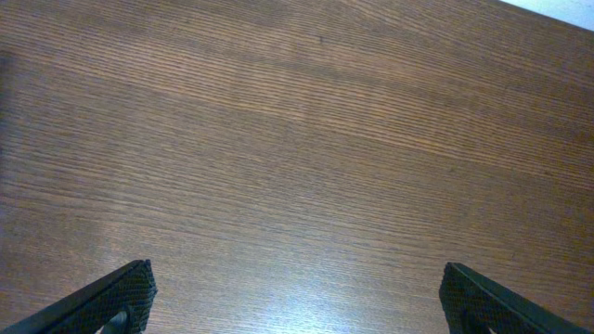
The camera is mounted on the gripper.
If you measured straight from pixel [255, 178] to pixel [277, 107] with a ruler, what would you get?

Approx. 6.1 cm

Which has the larger depth value, pixel [545, 37] or pixel [255, 178]?

Pixel [545, 37]

Give me the depth of pixel [277, 107].

Approx. 24.8 cm

Depth reading at pixel [84, 96]?

Approx. 22.3 cm

